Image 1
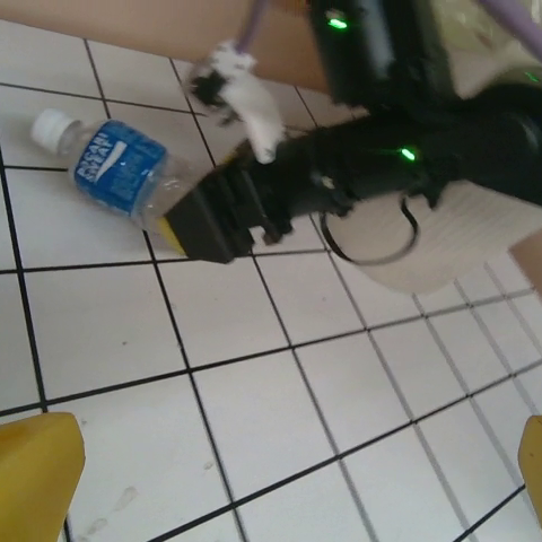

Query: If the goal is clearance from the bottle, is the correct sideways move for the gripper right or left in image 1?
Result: right
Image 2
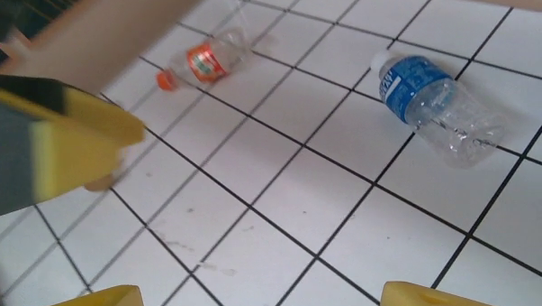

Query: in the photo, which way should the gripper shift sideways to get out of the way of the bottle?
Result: left
